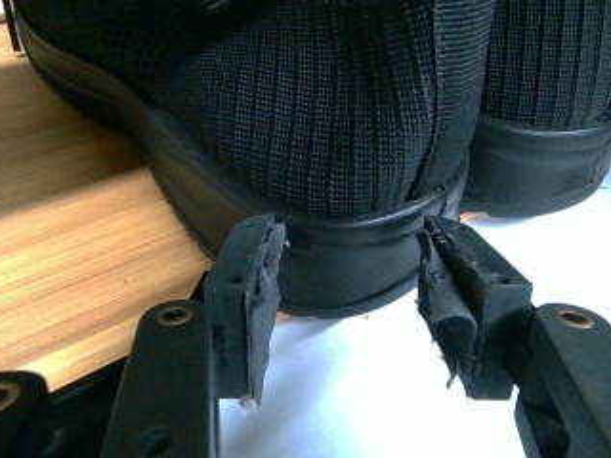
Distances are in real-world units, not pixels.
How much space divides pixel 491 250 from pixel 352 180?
42 mm

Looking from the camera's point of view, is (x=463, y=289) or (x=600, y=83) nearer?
(x=463, y=289)

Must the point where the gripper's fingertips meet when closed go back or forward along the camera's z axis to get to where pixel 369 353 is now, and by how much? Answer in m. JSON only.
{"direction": "forward", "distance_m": 0.024}

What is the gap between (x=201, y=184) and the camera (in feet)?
0.425

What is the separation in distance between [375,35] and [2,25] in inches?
8.46

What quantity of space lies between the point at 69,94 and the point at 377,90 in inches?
5.57

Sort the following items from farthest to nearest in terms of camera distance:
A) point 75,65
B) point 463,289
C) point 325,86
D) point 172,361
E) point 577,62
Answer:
1. point 75,65
2. point 577,62
3. point 325,86
4. point 463,289
5. point 172,361

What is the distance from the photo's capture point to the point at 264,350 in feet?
0.275

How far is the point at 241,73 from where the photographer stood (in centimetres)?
11.3

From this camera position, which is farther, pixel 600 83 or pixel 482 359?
pixel 600 83

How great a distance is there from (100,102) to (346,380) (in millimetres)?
139

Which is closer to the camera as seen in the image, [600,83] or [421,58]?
[421,58]

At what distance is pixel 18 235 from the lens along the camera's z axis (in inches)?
5.65

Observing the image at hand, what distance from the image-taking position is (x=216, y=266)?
0.260 ft

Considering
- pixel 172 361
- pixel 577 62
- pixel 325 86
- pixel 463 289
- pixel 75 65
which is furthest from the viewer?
pixel 75 65

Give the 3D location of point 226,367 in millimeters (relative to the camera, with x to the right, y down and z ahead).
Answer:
(-14, 25, 75)

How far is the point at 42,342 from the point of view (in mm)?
124

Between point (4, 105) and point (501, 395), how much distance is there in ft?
0.700

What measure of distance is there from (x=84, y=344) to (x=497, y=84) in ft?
0.519

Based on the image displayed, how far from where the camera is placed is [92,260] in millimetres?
141

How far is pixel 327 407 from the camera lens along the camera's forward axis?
125 millimetres

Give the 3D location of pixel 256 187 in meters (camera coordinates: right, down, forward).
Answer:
(-0.014, -0.012, 0.118)

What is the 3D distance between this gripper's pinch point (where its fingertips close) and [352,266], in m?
0.014

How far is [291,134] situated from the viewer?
113mm

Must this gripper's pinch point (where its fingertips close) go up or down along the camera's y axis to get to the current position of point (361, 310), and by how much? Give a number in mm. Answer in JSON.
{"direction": "down", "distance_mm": 19}

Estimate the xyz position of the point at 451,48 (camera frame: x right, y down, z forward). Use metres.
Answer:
(0.036, -0.044, 0.100)

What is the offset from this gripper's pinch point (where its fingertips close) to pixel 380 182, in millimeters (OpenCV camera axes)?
(8, -20, 0)
